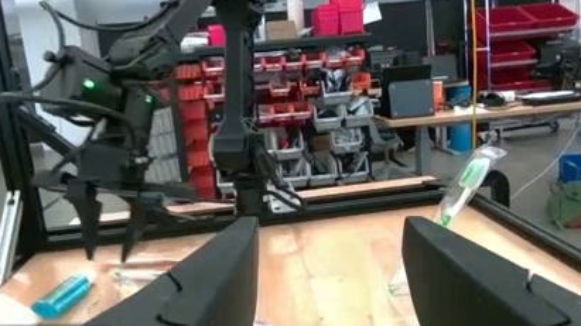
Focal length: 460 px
### Which of these two is further from the camera: point (479, 103), point (101, 82)? Tell me briefly.
Point (479, 103) is the more distant one.

### In this picture, how far from the camera is point (273, 318)? Report lengths in m. Tell me briefly.
I'd say 0.487 m.

### Point (120, 65) — depth? Report lengths in m. Tell me briefly.
Roughly 0.534 m from the viewpoint.

### Camera distance of point (173, 124)? Report lengths in m. Tell me briefly.
I'd say 2.877 m.

